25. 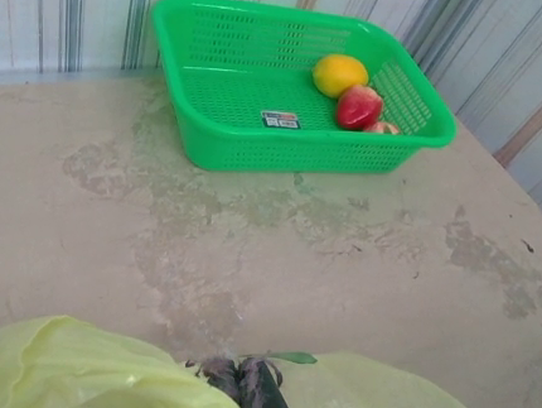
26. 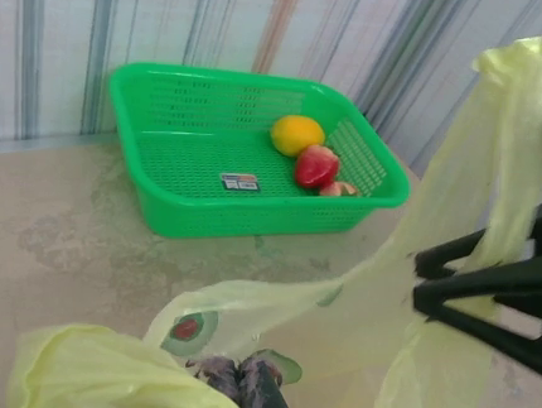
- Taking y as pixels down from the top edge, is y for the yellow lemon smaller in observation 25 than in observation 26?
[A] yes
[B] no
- A
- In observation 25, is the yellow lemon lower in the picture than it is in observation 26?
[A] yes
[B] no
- B
